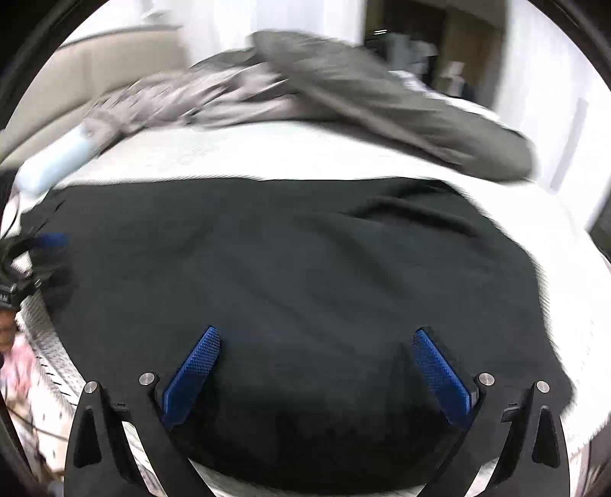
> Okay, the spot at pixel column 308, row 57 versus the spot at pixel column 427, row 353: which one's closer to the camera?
The spot at pixel column 427, row 353 is nearer the lens.
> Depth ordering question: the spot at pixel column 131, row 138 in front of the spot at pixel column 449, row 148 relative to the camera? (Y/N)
N
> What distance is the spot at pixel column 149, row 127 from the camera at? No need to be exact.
The camera is 67 cm from the spot at pixel column 149, row 127.
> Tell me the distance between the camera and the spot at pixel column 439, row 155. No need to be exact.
That's 45 cm.
